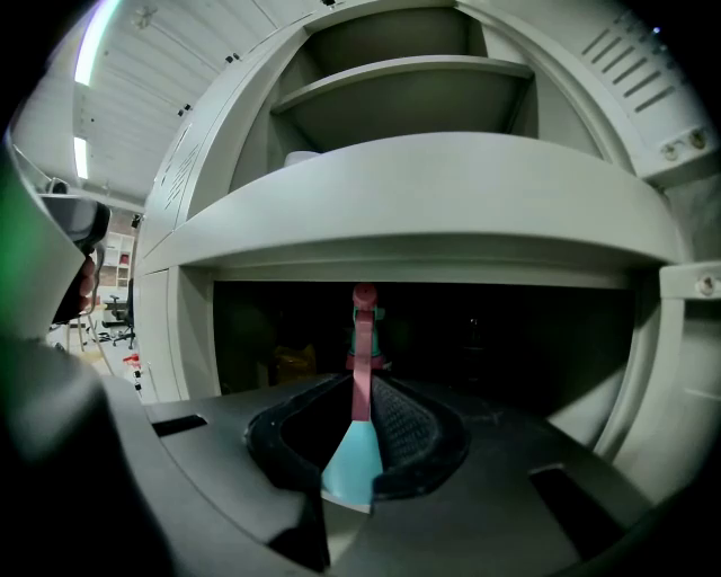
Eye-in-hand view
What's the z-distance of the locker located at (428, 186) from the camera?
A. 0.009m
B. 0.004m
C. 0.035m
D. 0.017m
C.
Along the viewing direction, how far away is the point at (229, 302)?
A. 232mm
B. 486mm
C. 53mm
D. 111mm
D.
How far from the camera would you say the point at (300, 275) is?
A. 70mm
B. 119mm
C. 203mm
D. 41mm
A.
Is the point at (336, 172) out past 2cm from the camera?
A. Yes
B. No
A.
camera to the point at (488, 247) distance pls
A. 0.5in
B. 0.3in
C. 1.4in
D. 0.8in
C.
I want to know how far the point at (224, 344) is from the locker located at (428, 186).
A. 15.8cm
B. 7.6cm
A.
